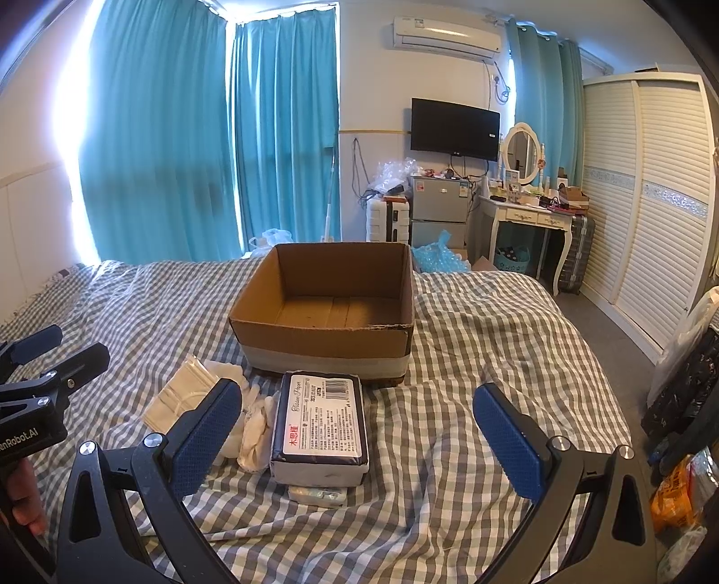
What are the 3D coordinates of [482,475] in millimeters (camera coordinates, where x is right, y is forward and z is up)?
(116, 204, -163)

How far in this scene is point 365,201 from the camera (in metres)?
2.10

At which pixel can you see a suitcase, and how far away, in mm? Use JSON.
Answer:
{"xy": [389, 220], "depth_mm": 1766}

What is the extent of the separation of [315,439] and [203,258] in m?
1.90

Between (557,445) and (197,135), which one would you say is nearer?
(557,445)

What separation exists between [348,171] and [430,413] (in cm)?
205.7

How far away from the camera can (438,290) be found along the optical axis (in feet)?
1.74

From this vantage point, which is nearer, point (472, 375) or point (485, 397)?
point (485, 397)

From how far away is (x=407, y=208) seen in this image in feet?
5.65

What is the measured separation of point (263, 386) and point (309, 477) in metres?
0.17

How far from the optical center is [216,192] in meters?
1.80

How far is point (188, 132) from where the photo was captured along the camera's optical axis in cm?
130.6

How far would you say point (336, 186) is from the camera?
6.927ft

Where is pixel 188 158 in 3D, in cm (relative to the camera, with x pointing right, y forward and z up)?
(-111.1, 138.2, 92.9)

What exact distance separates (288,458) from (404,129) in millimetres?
2188

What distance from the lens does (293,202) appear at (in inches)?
85.27

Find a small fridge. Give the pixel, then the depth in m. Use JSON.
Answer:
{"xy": [438, 211], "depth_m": 1.757}

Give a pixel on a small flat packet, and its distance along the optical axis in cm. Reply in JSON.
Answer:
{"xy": [318, 493], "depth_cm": 20.6}

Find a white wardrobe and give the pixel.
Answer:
[647, 189]

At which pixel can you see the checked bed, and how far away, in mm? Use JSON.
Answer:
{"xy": [472, 360], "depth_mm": 370}

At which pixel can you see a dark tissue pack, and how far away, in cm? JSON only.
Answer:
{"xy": [320, 429], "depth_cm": 22.1}

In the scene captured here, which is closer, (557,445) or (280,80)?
(557,445)

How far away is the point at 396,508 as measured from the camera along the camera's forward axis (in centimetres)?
18.5
